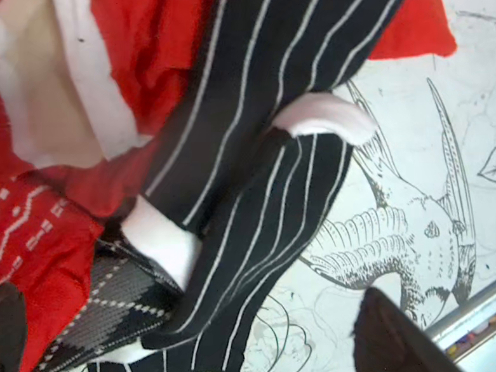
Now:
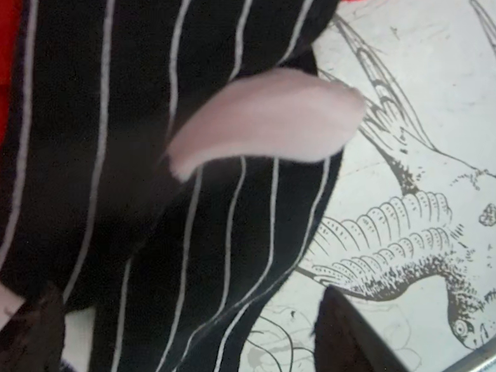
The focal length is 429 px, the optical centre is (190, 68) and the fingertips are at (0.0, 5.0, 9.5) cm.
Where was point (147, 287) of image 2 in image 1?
[238, 220]
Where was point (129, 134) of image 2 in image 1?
[252, 111]
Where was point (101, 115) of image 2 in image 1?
[240, 96]
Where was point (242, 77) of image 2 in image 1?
[312, 91]
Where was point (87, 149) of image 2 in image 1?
[230, 114]
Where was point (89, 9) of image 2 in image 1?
[243, 33]
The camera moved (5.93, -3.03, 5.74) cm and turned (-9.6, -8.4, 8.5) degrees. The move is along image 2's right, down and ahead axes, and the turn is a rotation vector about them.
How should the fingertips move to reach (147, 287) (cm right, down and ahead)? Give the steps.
In image 1: (238, 220)
Lens distortion: small
Without the rotation = (238, 220) rotated by (9.6, 8.4, -8.5) degrees = (316, 133)
Parallax in x = 316 − 147 = 169 px
Pixels from centre = 316 − 190 = 126 px
Depth = (focal length × move right − pixels from centre × move ahead) / parallax = (429 × 5.93 − 126 × 5.74) / 169 = (2543.97 − 723.24) / 169 = 1820.73 / 169 = 10.8 cm
Right of the camera ≈ -1.1 cm
Down from the camera ≈ 5.2 cm
Offset = (right, down, depth) − fingertips = (-1.1, 5.2, 10.8) − (0.0, 5.0, 9.5) = (-1.1, 0.2, 1.3) cm
Between the fingers? maybe
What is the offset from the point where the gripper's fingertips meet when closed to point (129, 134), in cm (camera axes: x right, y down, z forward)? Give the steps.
In image 1: (252, 111)
Lens distortion: small
Without the rotation = (252, 111) rotated by (9.6, 8.4, -8.5) degrees = (318, 25)
Parallax in x = 318 − 129 = 189 px
Pixels from centre = 318 − 190 = 128 px
Depth = (focal length × move right − pixels from centre × move ahead) / parallax = (429 × 5.93 − 128 × 5.74) / 189 = (2543.97 − 734.72) / 189 = 1809.25 / 189 = 9.6 cm
Right of the camera = (x − centre x) × depth / focal length = (129 − 190) × 9.6 / 429 = -1.4 cm
Down from the camera = (y − centre y) × depth / focal length = (134 − 68) × 9.6 / 429 = 1.5 cm
Offset = (right, down, depth) − fingertips = (-1.4, 1.5, 9.6) − (0.0, 5.0, 9.5) = (-1.4, -3.5, 0.1) cm
Between the fingers? no
